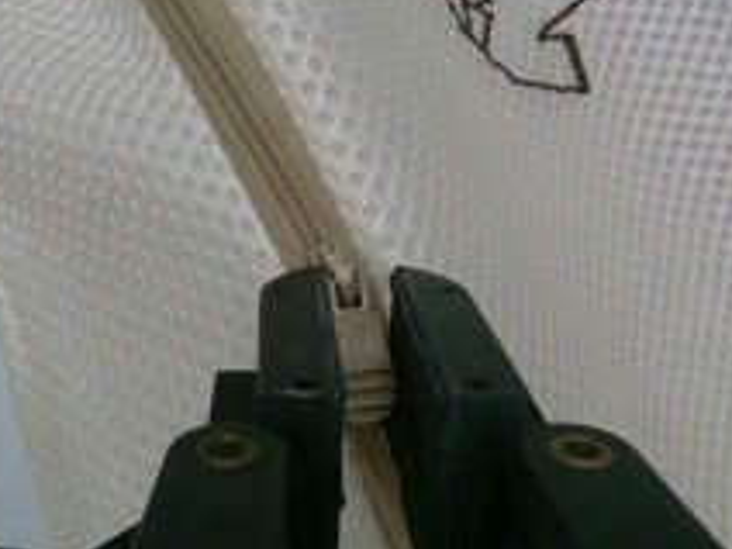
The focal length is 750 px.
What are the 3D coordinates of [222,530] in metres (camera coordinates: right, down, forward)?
(-0.012, 0.021, 0.059)

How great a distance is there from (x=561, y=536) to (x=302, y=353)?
32 mm

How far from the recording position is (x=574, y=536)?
0.199ft

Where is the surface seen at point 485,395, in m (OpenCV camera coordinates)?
(0.012, 0.012, 0.076)

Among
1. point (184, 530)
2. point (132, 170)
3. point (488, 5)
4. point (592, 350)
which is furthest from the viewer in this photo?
point (488, 5)

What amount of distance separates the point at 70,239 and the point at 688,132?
0.462 ft

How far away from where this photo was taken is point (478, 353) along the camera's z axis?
83 mm

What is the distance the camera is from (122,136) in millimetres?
118

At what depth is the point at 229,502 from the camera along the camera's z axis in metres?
0.062

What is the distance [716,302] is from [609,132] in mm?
45

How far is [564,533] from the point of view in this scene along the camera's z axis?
0.203ft

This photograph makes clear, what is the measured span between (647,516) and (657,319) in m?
0.115

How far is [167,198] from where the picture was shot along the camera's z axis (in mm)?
114

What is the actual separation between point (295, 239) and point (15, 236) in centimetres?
6.2

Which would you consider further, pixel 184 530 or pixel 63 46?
pixel 63 46

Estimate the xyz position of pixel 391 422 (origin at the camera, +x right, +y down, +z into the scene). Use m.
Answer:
(0.003, 0.018, 0.094)

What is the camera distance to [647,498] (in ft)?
0.216

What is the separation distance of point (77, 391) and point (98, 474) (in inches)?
0.59

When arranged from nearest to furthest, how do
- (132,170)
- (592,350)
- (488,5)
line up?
(132,170)
(592,350)
(488,5)

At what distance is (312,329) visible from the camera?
86 mm

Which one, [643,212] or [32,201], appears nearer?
[32,201]

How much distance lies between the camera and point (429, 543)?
7.9 cm

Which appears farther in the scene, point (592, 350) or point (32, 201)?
point (592, 350)
